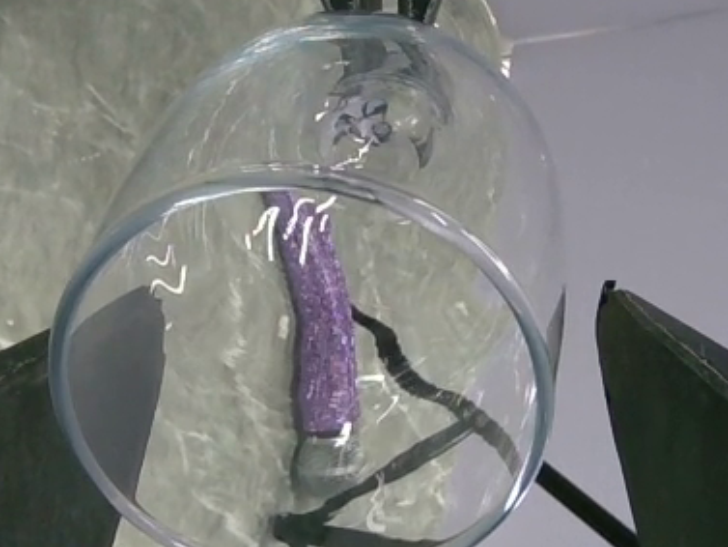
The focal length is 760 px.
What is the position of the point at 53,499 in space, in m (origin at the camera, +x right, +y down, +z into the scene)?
(-0.043, 0.031, 0.110)

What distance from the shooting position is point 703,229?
65.3 centimetres

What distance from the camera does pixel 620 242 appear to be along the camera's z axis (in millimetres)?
696

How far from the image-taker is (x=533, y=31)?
779 mm

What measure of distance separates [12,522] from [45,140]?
347 millimetres

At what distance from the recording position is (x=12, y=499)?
0.099 m

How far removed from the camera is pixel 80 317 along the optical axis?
10.2cm

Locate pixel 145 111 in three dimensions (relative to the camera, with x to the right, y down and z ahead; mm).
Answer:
(-130, -97, 454)

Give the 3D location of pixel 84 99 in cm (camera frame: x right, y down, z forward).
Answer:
(-15.5, -9.7, 42.3)

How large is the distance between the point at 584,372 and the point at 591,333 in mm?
36

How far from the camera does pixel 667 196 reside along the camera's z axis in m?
0.680

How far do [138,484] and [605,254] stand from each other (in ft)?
2.113

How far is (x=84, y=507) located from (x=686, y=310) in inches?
24.35

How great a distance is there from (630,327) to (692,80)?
64.8cm

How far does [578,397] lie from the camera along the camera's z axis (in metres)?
0.690

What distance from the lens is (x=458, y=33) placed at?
741 millimetres

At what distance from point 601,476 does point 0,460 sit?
638 millimetres

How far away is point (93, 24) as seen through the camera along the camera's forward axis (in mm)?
426
